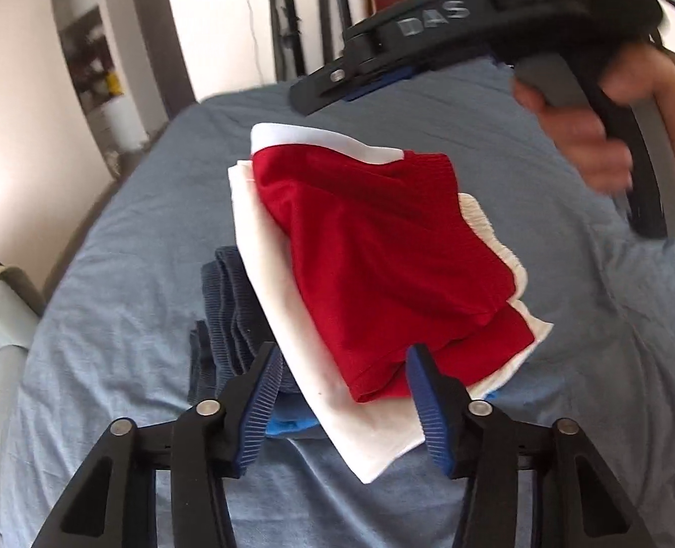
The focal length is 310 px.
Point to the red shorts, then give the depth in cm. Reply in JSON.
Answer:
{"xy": [387, 271], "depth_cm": 16.5}

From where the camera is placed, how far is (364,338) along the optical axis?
0.146 meters

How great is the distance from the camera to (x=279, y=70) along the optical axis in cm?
136.6

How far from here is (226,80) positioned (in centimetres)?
141.3

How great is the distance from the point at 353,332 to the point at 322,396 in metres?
0.034

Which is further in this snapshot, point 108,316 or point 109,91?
point 109,91

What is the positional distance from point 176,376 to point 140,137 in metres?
3.031

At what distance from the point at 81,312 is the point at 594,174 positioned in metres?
0.618

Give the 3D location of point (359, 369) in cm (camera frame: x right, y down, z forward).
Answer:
(1.0, 4.4, 13.9)

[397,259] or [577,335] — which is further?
[577,335]

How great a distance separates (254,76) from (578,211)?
1.635m

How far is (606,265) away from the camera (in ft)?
1.077

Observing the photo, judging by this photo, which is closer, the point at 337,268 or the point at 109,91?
the point at 337,268

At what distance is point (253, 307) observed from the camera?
0.529ft

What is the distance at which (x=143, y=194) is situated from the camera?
612mm

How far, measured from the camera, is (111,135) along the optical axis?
229.6 centimetres

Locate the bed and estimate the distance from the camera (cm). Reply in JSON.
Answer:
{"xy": [120, 331], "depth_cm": 35.2}

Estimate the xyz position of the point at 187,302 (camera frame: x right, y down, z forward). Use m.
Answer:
(-0.199, 0.038, 0.376)

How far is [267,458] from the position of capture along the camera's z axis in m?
0.243
